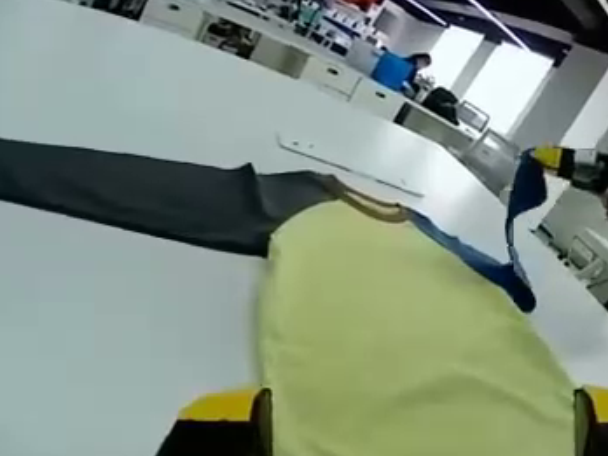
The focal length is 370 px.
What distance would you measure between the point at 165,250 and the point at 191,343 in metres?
0.084

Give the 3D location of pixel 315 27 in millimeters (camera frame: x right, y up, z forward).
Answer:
(-18, 3111, 5198)

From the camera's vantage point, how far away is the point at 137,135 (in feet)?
1.279

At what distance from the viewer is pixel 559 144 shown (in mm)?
3425

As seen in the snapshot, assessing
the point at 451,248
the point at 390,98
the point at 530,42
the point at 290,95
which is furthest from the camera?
the point at 530,42

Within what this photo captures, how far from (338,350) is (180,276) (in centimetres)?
12.5

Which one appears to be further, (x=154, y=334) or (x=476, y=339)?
(x=476, y=339)

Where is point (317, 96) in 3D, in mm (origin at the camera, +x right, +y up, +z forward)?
(22, 360, 983)

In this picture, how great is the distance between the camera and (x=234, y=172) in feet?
1.369

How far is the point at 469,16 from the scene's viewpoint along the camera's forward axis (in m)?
5.220

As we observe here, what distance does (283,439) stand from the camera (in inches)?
7.16

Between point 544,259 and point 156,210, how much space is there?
784 millimetres

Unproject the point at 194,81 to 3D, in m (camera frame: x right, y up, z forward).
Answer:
(-0.221, 0.266, 0.637)

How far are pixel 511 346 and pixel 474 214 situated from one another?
1.452 ft

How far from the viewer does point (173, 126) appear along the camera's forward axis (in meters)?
0.450

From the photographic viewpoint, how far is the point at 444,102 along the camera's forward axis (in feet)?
9.022

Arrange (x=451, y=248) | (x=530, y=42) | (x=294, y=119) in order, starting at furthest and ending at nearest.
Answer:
(x=530, y=42) > (x=294, y=119) > (x=451, y=248)

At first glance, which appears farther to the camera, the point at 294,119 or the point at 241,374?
the point at 294,119

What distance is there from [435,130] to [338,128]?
2.392 m

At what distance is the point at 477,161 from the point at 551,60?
10.864ft

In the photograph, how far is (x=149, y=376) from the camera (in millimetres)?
182

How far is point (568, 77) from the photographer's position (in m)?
3.423

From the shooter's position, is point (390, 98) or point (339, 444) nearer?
point (339, 444)
